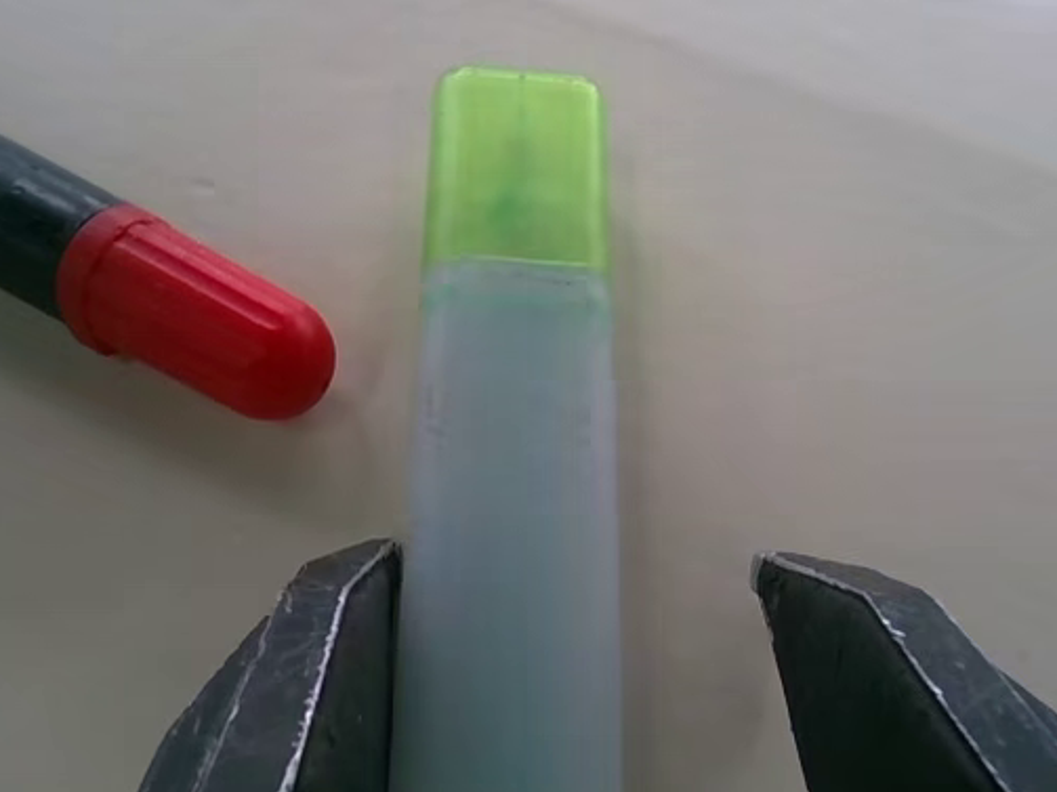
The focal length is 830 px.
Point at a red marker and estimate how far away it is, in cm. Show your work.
Pixel: (141, 293)
Endpoints: (45, 311), (106, 194)
Apparent size = √((106 − 45)² + (311 − 194)²) = 132 px
Actual size ≈ 1.6 cm
Depth = focal length × actual size ÷ apparent size = 830 × 1.6 ÷ 132 = 10.1 cm
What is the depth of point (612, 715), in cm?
9.0
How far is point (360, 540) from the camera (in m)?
0.106
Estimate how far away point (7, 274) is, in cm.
10.0
